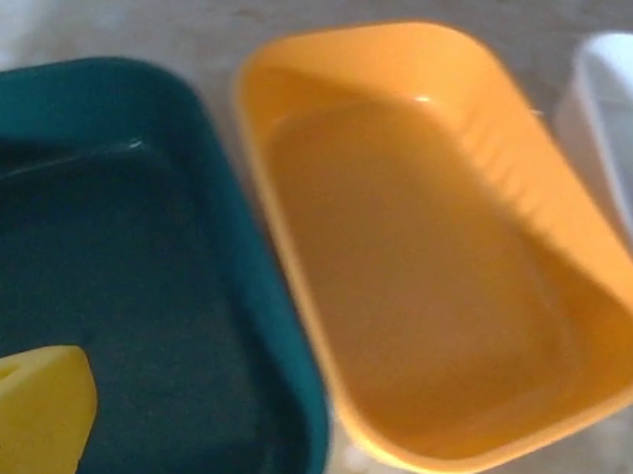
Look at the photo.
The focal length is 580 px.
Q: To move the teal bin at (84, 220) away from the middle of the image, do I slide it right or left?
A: Left.
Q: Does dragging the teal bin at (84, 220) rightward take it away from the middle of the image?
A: No.
